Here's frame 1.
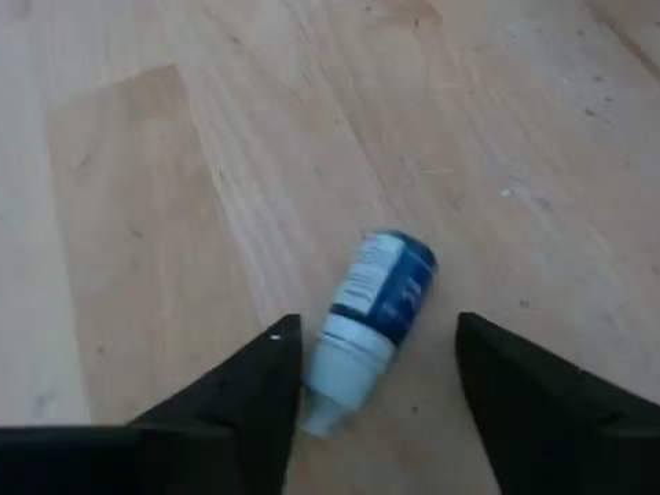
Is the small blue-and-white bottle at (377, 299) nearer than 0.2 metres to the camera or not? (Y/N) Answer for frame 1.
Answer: Y.
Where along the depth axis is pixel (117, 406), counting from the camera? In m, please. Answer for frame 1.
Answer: 0.097 metres.
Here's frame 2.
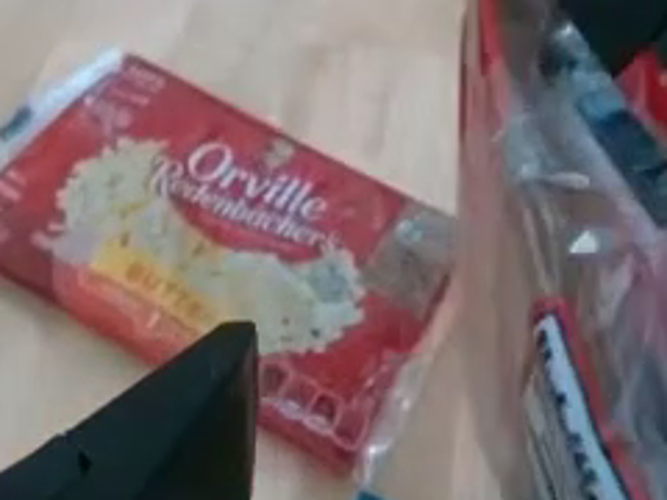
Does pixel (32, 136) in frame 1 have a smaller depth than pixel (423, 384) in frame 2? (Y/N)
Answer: Y.
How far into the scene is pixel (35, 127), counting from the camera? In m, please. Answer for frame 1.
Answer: 0.125 metres.
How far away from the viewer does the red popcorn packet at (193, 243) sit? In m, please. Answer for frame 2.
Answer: 0.311 metres.
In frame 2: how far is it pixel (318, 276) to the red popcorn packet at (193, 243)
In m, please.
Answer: 0.044 metres.
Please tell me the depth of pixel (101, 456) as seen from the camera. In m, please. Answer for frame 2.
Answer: 0.072 metres.
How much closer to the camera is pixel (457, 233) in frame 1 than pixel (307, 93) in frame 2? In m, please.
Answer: 0.266 metres.
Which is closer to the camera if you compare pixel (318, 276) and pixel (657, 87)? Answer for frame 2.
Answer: Pixel (657, 87).
